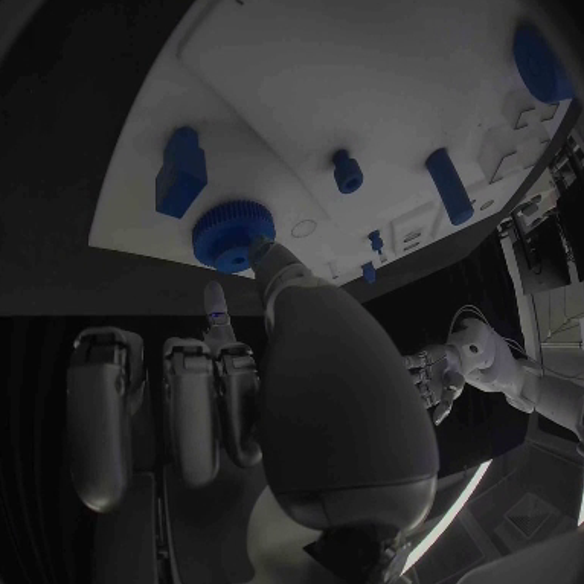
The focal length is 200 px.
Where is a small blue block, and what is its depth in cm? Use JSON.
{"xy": [182, 168], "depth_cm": 6.2}
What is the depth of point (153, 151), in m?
0.071
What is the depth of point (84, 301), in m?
0.165
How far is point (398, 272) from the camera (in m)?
0.435
